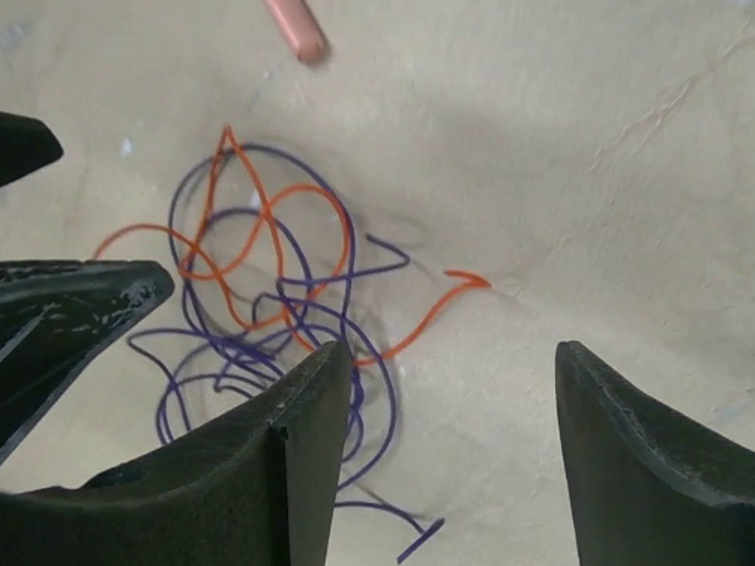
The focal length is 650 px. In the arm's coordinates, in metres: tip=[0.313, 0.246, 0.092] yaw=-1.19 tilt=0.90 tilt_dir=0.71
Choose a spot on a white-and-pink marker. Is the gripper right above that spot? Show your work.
White-and-pink marker: at (297, 24)
Where the gripper would land: (539, 318)
Offset right in the picture: about -0.087 m
Offset up in the picture: about 0.104 m
Picture right, in the arm's axes = (cos(yaw), sin(yaw)) = (cos(-1.19), sin(-1.19)) = (0.372, -0.928)
Picture up, in the arm's axes = (-sin(yaw), cos(yaw)) = (0.928, 0.372)
Move = offset right * picture right + offset up * picture up = -0.087 * (0.372, -0.928) + 0.104 * (0.928, 0.372) = (0.064, 0.119) m
Target = tip + move = (0.313, 0.246) + (0.064, 0.119) = (0.377, 0.365) m
Length of the move = sqrt(0.064^2 + 0.119^2) = 0.135 m
Lined up (within 0.02 m)? 0.135 >= 0.02, so no
